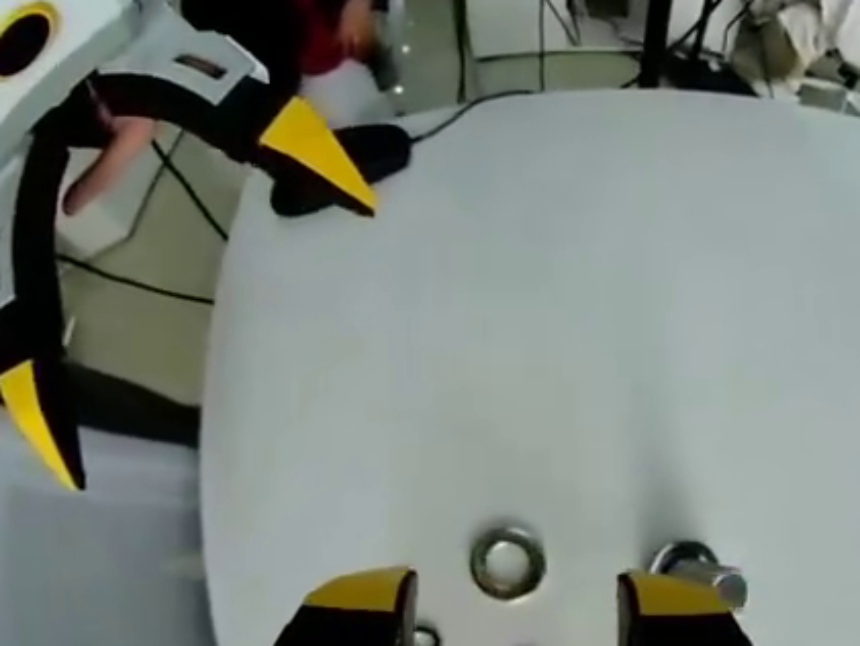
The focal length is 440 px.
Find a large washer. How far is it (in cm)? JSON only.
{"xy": [507, 559], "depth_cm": 19.2}
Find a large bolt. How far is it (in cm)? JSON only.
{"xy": [697, 569], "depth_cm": 14.6}
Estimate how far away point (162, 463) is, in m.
0.207
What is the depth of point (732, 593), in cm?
11.9
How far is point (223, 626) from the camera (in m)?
0.190
